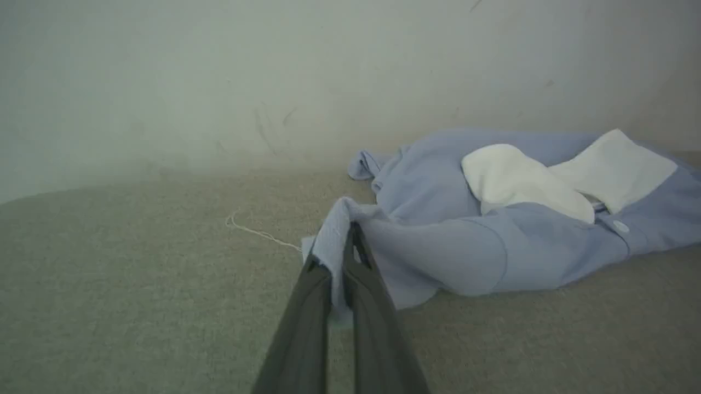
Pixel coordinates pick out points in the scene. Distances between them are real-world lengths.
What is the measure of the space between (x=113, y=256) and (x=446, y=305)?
0.243 m

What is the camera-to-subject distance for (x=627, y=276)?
8.01 inches

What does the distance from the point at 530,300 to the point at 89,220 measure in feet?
1.169

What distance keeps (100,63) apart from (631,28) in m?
0.601

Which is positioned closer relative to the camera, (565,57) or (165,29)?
(165,29)

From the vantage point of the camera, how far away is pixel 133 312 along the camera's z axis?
0.166m

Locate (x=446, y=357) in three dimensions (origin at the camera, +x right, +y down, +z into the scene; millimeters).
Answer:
(58, 99, 156)

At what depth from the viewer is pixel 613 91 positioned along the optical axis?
366mm

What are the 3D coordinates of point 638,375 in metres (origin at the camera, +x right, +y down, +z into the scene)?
(0.180, 0.115, 0.152)

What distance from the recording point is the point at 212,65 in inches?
11.19

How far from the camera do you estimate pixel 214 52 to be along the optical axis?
275 millimetres

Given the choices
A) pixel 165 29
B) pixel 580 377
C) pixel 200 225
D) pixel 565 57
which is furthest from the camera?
pixel 565 57

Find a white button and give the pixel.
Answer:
(621, 226)

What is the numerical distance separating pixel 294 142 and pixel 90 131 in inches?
9.82

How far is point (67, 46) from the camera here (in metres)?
0.249

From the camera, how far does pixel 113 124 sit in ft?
1.046

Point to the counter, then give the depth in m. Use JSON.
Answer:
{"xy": [137, 285], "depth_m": 0.179}

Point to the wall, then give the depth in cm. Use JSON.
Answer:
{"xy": [219, 81], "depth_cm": 29.8}

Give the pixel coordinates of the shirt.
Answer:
(438, 252)

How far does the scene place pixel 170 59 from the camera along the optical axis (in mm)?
273

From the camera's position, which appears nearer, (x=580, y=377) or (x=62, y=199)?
(x=580, y=377)

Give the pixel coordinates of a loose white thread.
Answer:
(254, 231)
